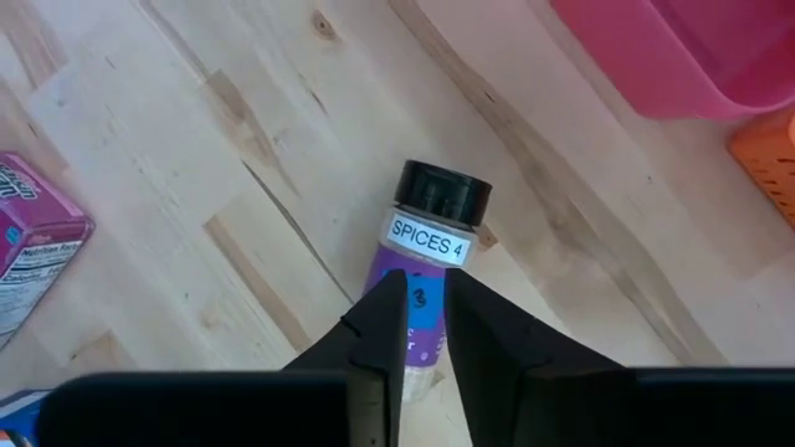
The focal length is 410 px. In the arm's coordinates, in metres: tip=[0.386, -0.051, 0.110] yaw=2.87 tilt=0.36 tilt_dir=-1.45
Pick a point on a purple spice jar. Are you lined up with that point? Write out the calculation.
Purple spice jar: at (426, 268)
Going straight down, the gripper lands at: (442, 260)
Error right in the picture ≈ -0.007 m
Error up in the picture ≈ -0.004 m
Picture right, in the arm's axes = (cos(yaw), sin(yaw)) = (cos(2.87), sin(2.87)) = (-0.963, 0.268)
Picture up, in the arm's axes = (-sin(yaw), cos(yaw)) = (-0.268, -0.963)
Move = error right × picture right + error up × picture up = -0.007 × (-0.963, 0.268) + (-0.004) × (-0.268, -0.963) = (0.008, 0.002) m
Goal = tip + move = (0.386, -0.051) + (0.008, 0.002) = (0.394, -0.049) m
Length of the move = √(0.008² + 0.002²) = 0.008 m
Lined up (within 0.02 m)? 0.008 < 0.02, so yes
